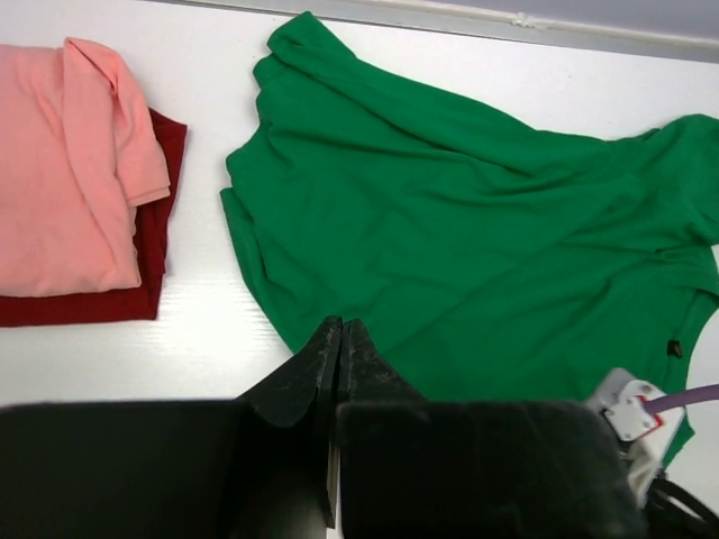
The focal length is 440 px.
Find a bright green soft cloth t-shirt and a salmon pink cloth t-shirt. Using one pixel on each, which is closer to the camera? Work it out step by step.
Bright green soft cloth t-shirt: pixel (515, 261), depth ≈ 44.0 cm
Salmon pink cloth t-shirt: pixel (81, 154), depth ≈ 34.9 cm
Comparison: 34.9 < 44.0
Closer to the camera: salmon pink cloth t-shirt
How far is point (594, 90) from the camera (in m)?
0.495
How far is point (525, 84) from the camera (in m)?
0.482
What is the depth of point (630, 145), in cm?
47.7
